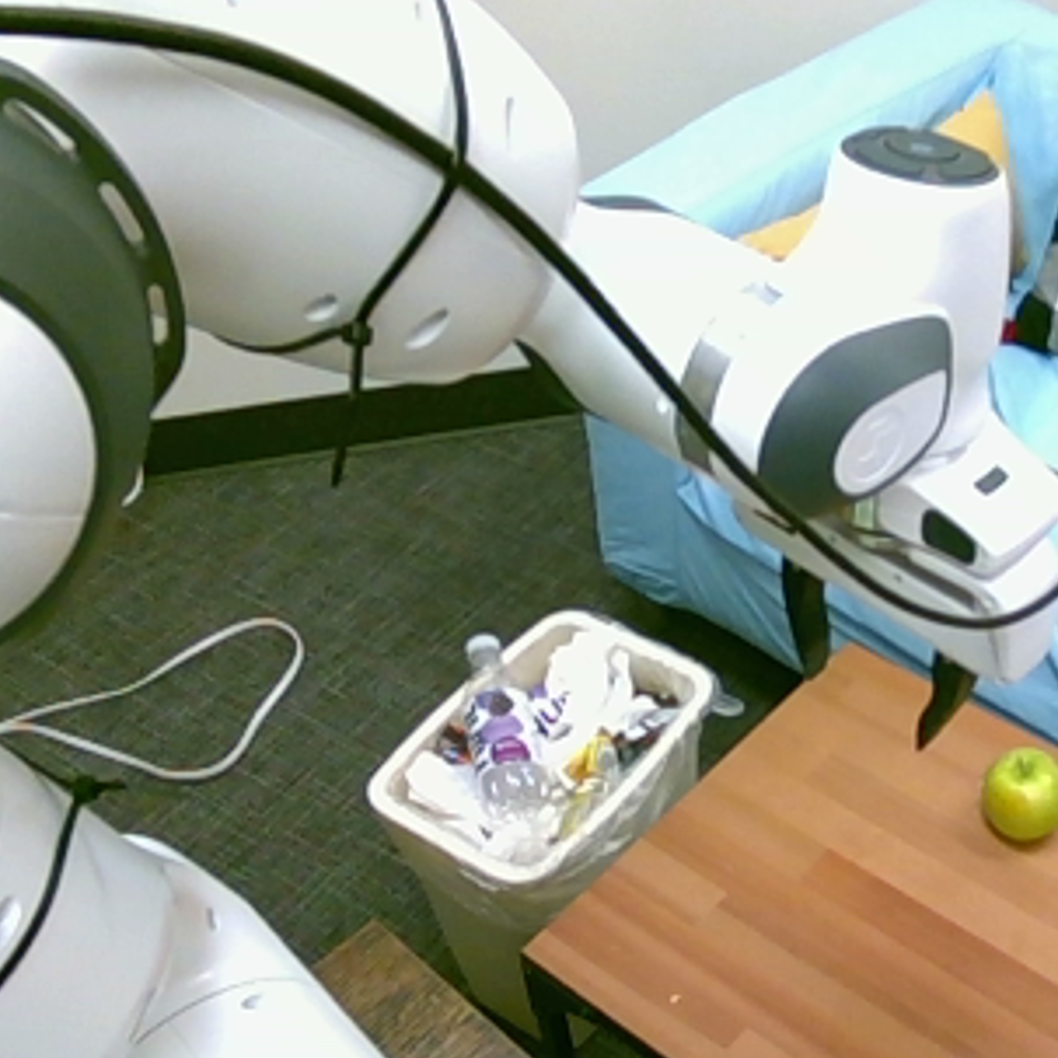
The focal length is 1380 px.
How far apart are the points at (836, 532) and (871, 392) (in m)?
0.200
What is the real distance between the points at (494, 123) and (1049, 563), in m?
0.408
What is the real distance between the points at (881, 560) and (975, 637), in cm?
6.7
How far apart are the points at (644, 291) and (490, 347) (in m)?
0.211
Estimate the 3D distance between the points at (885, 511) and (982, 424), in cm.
6.3
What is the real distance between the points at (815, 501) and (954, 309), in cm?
10.7
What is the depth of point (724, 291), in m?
0.582
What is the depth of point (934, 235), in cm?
58.0
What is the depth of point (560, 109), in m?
0.371
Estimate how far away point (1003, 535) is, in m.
0.663
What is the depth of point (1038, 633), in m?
0.718
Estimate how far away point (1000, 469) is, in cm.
68.2
